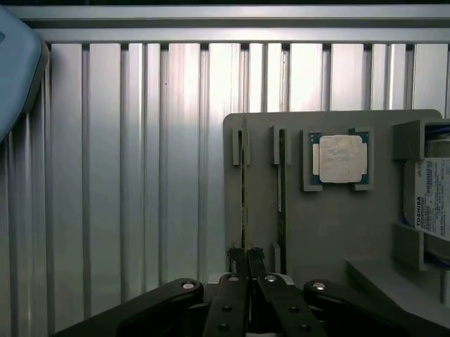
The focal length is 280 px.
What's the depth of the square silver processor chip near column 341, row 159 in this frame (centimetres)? Looks like 24.9 cm.
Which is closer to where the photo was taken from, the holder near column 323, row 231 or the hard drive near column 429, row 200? The hard drive is the nearer one.
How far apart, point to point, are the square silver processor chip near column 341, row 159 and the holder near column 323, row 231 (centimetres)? Roughly 7.1 cm.
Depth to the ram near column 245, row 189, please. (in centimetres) Roughly 26.5 cm.
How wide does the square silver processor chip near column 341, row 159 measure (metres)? It measures about 0.042 m.
